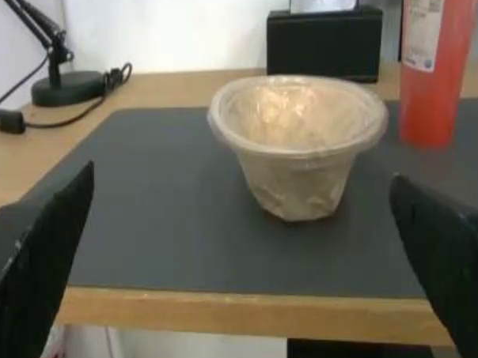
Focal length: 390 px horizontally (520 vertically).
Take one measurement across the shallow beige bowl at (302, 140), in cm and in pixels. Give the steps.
True size ≈ 13.5 cm
Opposite edges: (220, 89), (350, 170)
Size in pixels = √((350 - 220)² + (170 - 89)²) = 153 px
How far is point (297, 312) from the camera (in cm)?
25.7
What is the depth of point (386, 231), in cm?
30.6
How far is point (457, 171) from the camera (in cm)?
37.5
